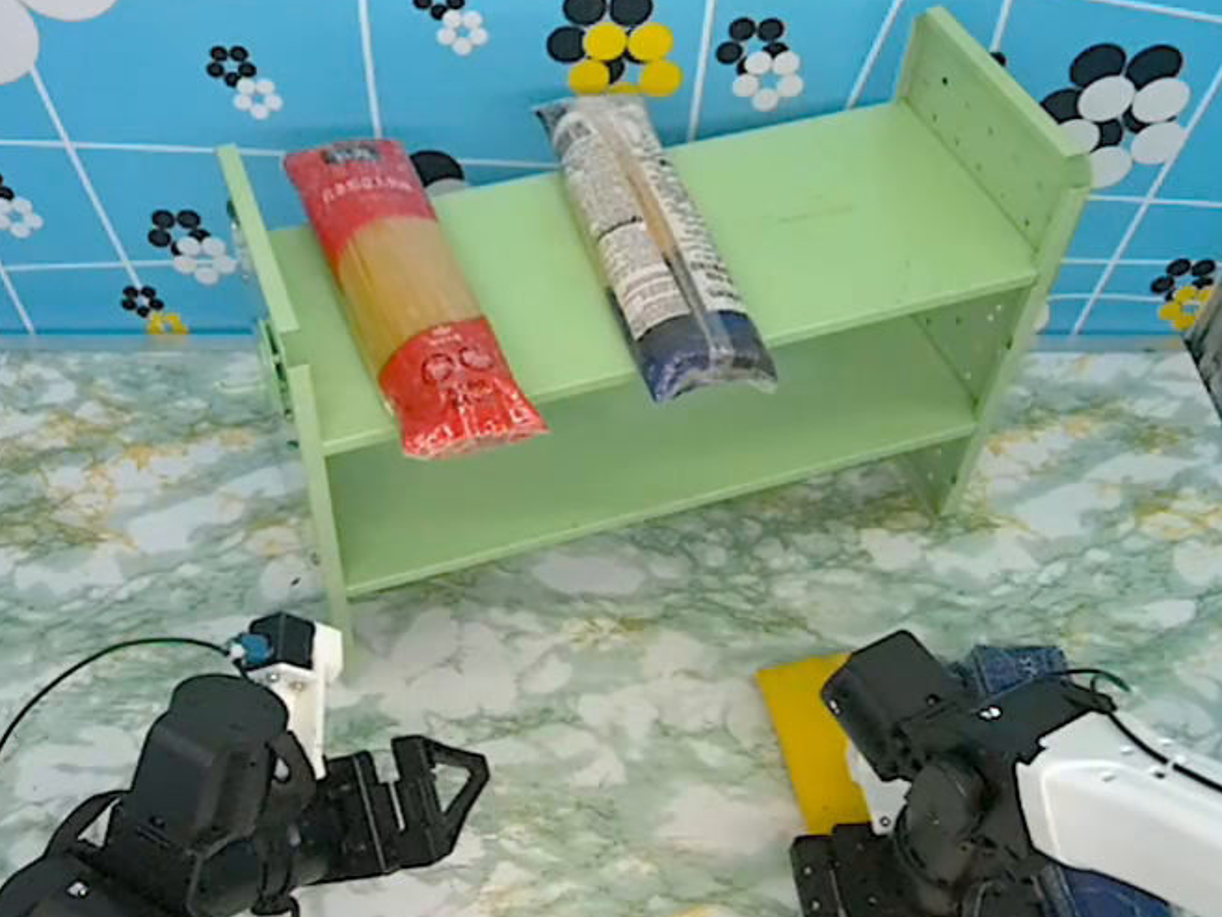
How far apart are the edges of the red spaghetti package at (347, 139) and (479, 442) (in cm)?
26.7
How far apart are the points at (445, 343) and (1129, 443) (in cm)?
67.6
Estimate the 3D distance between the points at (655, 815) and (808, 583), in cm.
23.6
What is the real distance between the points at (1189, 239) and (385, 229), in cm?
74.0
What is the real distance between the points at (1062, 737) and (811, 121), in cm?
53.0
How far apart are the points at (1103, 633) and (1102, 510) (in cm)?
12.2
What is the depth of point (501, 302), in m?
0.863
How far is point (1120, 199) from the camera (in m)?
1.131
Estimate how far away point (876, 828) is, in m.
0.814
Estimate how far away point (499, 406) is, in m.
0.771
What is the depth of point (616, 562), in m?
1.081
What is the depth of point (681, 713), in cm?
99.5
